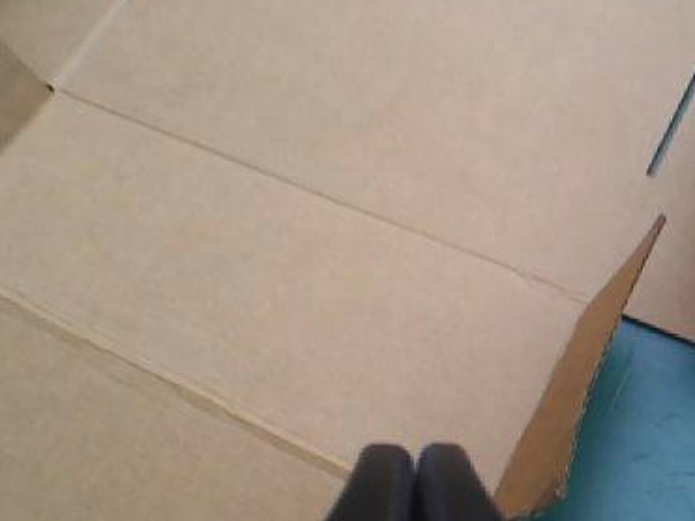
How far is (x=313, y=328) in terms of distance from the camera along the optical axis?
1.218ft

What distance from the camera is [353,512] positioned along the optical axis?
9.8 cm

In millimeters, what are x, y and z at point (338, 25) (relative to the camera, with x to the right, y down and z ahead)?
(-4, -110, 435)

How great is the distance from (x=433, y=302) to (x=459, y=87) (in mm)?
102

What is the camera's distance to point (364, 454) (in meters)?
0.114

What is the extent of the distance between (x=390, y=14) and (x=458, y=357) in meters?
0.172

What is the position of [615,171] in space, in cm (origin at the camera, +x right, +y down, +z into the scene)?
(10.9, -3.6, 37.0)

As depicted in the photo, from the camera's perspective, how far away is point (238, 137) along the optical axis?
0.419 m

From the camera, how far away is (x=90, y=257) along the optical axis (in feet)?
1.342

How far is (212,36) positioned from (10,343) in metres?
0.169

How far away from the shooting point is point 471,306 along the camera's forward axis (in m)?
0.360

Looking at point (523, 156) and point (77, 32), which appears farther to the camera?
point (77, 32)

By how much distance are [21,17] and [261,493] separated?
0.280 meters

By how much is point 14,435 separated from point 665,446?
0.253 m

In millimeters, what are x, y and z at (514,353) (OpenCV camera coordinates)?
(63, 35, 348)

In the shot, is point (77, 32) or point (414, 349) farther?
point (77, 32)

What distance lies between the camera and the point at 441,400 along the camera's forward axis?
34.7cm

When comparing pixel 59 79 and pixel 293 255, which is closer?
pixel 293 255

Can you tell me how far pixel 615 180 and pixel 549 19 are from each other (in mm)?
87

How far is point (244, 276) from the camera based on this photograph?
1.274 feet

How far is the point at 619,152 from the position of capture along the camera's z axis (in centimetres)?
37.3
